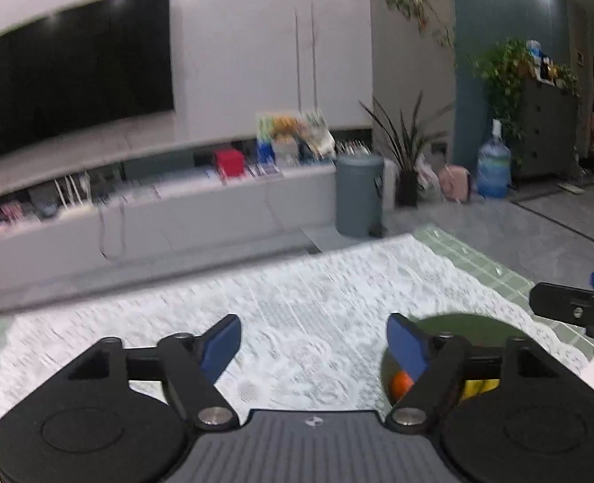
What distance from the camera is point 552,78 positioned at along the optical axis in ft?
7.138

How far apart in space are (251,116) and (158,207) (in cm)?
71.0

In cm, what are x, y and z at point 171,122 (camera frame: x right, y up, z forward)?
(-66.6, 62.2, 157.7)

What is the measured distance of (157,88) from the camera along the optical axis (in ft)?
4.587

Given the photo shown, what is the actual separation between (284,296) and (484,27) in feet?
8.907

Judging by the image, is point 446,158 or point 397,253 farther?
point 446,158

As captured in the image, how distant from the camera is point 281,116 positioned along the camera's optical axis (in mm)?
1745

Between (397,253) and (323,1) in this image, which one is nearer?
(397,253)

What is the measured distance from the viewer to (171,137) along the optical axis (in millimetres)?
1608

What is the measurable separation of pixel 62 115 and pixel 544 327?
1.952 metres

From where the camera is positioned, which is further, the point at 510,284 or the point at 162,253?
the point at 162,253

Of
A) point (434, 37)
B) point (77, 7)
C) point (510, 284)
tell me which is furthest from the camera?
point (434, 37)

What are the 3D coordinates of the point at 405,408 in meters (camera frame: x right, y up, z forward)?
(0.023, -0.036, 0.062)

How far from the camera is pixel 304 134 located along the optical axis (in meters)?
1.801

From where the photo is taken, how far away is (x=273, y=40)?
1.575 metres

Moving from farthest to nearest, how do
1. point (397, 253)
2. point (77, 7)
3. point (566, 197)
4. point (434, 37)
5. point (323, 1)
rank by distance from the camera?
point (566, 197)
point (434, 37)
point (323, 1)
point (77, 7)
point (397, 253)

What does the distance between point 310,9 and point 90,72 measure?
124.3 centimetres

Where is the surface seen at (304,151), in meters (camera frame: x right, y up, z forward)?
(0.043, 0.511, 1.834)

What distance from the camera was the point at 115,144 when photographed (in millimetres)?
1502

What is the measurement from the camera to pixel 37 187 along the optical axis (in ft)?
4.599

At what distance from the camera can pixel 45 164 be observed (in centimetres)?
137.2

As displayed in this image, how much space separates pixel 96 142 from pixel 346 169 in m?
1.314

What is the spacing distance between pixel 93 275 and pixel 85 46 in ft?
3.784
